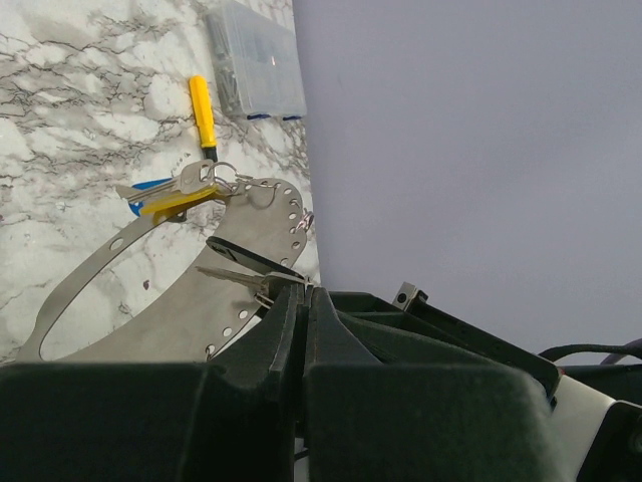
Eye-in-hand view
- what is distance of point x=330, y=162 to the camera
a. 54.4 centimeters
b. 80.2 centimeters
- b
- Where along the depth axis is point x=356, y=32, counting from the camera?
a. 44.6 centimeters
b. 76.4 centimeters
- b
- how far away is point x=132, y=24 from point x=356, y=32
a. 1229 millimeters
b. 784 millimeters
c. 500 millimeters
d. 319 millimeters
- c
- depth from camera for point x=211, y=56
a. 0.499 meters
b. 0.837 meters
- a
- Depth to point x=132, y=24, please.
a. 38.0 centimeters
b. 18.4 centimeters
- a
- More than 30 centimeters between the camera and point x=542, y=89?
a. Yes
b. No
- a
